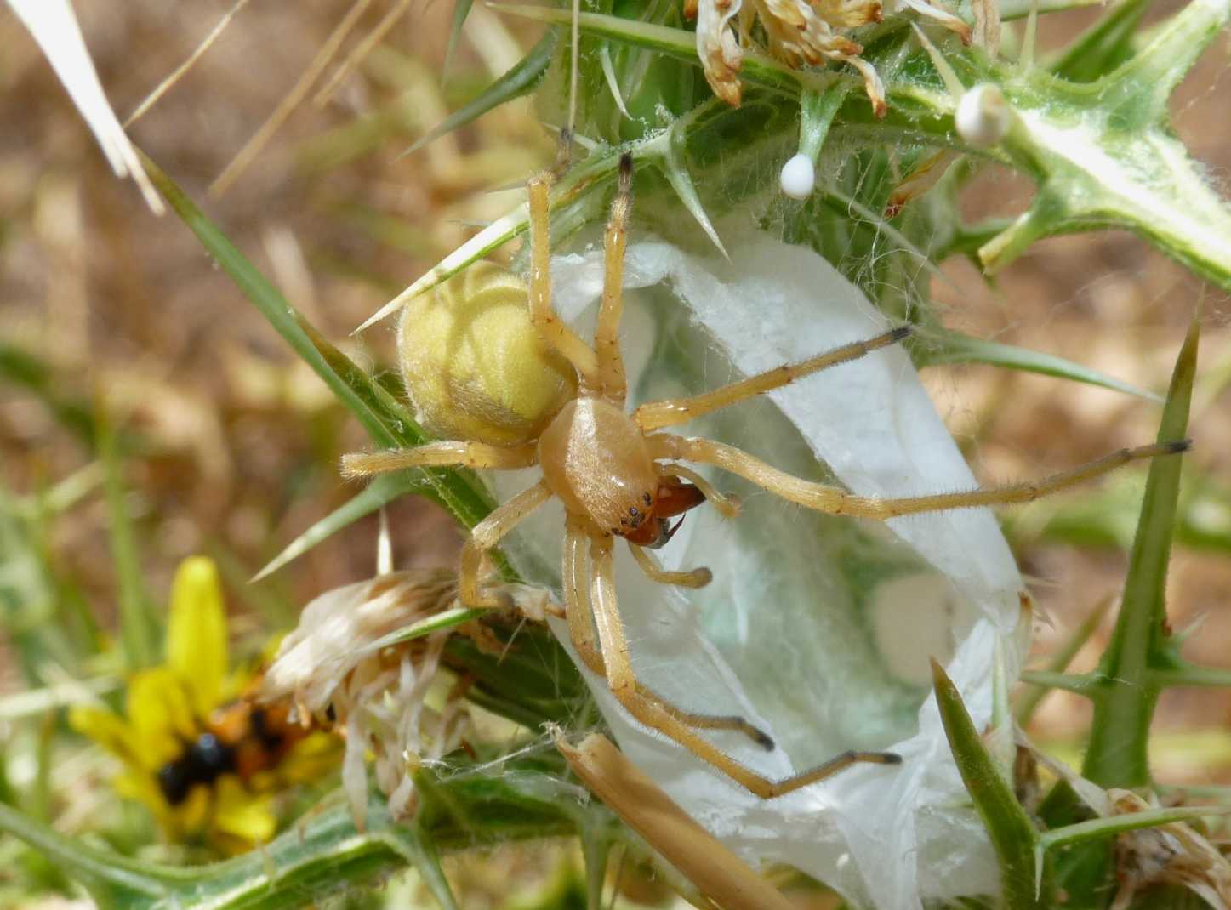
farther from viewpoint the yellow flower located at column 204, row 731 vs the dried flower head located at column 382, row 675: the yellow flower
